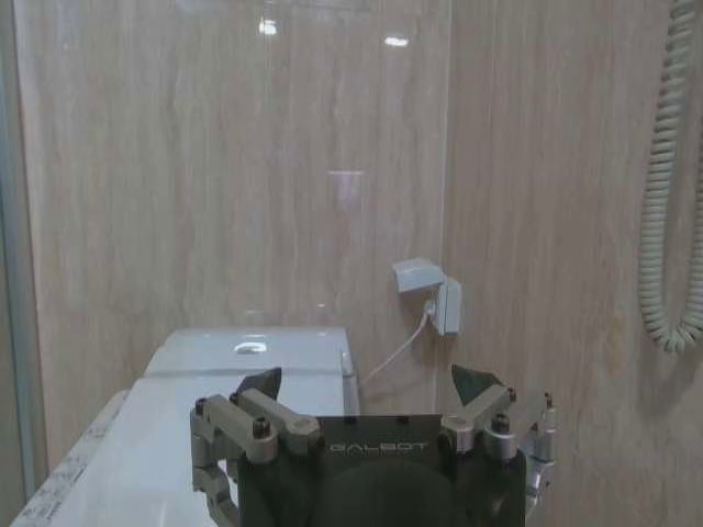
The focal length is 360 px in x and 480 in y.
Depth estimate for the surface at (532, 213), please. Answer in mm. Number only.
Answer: 576
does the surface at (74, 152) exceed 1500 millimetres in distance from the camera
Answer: No
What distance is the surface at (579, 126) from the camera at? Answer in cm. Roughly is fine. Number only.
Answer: 47
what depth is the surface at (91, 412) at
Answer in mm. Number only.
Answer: 937
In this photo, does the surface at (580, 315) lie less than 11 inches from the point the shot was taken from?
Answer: No
